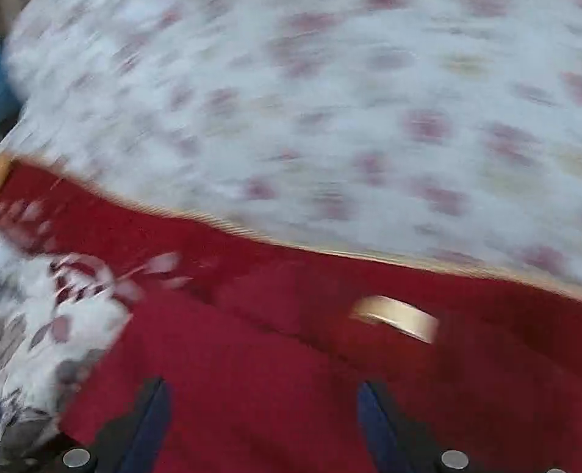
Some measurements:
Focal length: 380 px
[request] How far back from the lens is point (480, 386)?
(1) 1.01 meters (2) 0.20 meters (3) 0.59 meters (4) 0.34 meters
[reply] (2)
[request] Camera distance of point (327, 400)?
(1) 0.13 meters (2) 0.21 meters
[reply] (2)
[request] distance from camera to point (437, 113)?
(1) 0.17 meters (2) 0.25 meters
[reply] (2)
